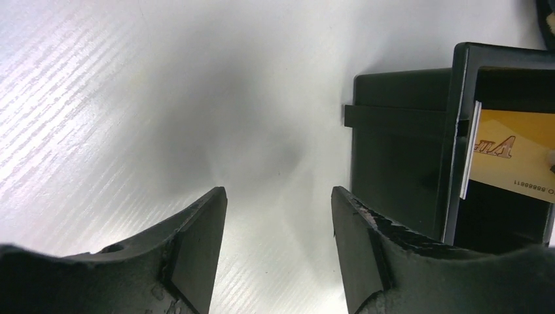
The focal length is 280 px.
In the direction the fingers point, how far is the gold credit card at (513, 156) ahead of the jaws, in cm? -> About 3.7 centimeters.
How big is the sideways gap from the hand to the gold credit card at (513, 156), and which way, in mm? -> Roughly 156 millimeters right.
